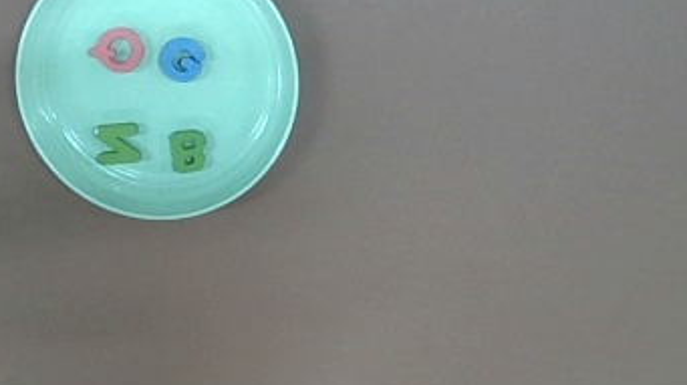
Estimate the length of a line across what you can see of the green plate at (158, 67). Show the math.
Physical size ~ 19.7 cm
Opposite edges: (17, 79), (297, 79)
Size in the image = 297 - 17 = 280 px
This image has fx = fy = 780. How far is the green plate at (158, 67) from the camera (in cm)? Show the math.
Depth = focal length * physical size / size in the image = 780 * 19.7 / 280 = 54.9 cm
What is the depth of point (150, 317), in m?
0.618
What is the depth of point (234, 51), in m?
0.562
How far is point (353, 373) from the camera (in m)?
0.630
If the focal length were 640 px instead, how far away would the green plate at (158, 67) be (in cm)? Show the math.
Depth = focal length * physical size / size in the image = 640 * 19.7 / 280 = 45.0 cm
